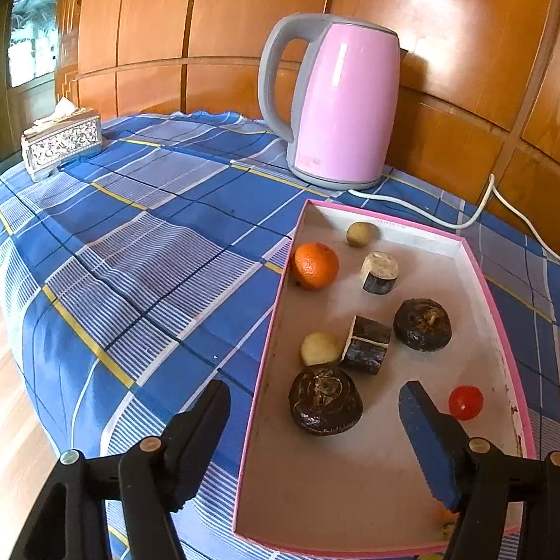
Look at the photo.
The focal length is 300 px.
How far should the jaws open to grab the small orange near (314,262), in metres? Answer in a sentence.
To fit around the small orange near (314,262), the fingers should spread 0.04 metres.
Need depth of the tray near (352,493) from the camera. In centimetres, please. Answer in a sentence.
The distance between the lens and the tray near (352,493) is 15 centimetres.
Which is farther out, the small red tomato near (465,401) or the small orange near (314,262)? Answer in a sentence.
Seen from the camera, of the small red tomato near (465,401) and the small orange near (314,262) the further one is the small orange.
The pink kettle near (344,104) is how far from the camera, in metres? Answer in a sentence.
The distance between the lens and the pink kettle near (344,104) is 0.31 metres.
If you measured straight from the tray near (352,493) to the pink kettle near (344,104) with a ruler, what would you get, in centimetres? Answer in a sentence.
The distance of the tray near (352,493) from the pink kettle near (344,104) is about 39 centimetres.
